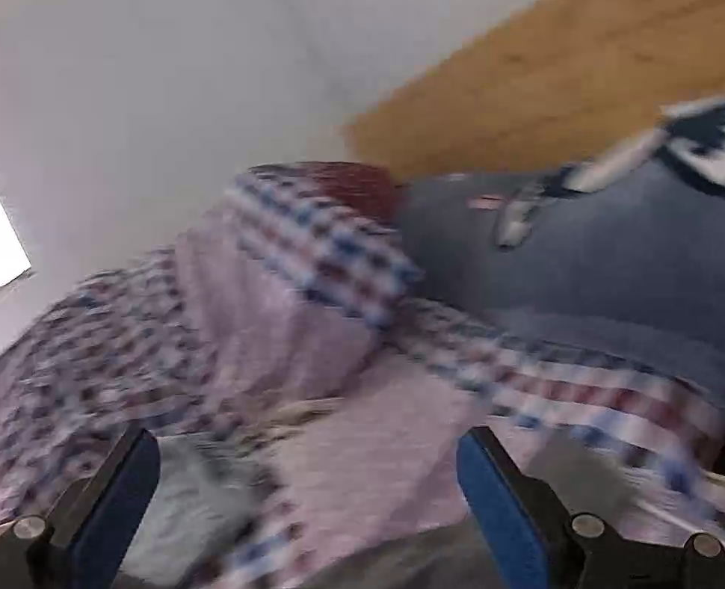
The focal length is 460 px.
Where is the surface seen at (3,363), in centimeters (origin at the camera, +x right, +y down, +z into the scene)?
(-84.6, 16.0, 83.8)

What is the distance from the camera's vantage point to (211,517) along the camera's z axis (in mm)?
479

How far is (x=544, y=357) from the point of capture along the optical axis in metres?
0.519

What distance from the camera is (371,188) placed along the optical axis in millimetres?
1024

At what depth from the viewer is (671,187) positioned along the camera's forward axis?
1.012 feet

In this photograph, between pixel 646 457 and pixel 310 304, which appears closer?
pixel 646 457

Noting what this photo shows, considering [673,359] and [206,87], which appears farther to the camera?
[206,87]

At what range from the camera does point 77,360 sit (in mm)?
842

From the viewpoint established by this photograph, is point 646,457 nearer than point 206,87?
Yes

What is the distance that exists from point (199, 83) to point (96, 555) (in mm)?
1496

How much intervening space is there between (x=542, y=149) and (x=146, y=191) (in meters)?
1.104

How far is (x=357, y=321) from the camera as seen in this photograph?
72.3 cm

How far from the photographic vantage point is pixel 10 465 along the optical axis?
0.677m

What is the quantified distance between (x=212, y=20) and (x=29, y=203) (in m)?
0.843

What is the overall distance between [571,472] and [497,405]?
0.594 feet

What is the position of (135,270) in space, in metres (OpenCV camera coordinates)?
(-0.561, -0.062, 1.046)

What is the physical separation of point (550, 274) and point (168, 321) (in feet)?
2.474

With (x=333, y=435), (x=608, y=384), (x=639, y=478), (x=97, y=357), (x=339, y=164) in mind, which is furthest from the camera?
(x=339, y=164)

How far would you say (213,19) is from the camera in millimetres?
1276

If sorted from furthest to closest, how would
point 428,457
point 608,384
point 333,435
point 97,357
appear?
point 97,357 > point 333,435 > point 428,457 > point 608,384

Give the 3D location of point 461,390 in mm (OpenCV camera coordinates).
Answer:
(125, 119, 558)

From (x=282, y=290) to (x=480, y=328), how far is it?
32.1 cm

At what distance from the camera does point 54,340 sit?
2.853 feet
